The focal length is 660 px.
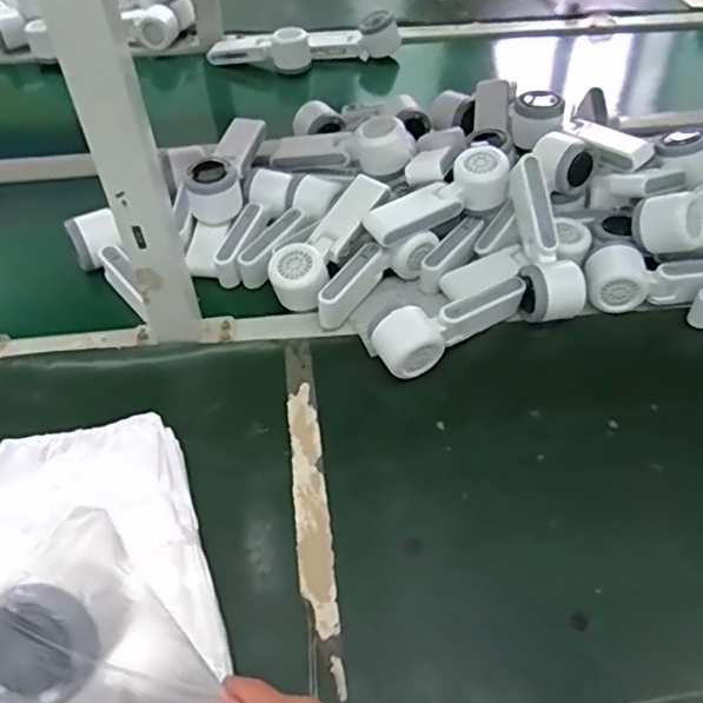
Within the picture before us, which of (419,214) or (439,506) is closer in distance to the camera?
(439,506)

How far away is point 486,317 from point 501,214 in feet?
0.454

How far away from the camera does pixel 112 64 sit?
459mm

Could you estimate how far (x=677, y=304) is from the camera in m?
0.675

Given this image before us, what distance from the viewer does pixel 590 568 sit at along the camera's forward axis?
50.4 centimetres

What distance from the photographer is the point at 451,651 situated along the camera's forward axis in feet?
1.537

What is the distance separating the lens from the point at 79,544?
1.014ft

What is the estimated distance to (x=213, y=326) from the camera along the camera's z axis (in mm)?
675

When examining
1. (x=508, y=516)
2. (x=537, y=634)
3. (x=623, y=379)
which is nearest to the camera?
(x=537, y=634)

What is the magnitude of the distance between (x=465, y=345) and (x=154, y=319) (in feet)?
1.032

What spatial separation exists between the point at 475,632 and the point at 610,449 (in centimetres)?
20.9

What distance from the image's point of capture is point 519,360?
0.658 metres

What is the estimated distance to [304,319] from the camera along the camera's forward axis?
67.9 cm

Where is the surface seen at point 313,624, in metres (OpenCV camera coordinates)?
(-0.028, 0.200, 0.481)

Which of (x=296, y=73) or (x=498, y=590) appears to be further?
(x=296, y=73)

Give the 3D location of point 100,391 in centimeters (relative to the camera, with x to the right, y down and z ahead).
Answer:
(-23.3, 3.7, 61.2)

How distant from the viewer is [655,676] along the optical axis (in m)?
0.460

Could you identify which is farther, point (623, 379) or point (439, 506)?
point (623, 379)

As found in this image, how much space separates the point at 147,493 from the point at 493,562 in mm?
272

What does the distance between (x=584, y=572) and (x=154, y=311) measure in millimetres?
458

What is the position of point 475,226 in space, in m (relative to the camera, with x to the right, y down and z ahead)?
(0.136, -0.137, 0.721)

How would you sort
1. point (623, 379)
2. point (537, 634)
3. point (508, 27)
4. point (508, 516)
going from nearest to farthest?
1. point (537, 634)
2. point (508, 516)
3. point (623, 379)
4. point (508, 27)

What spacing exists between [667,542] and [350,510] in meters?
0.253
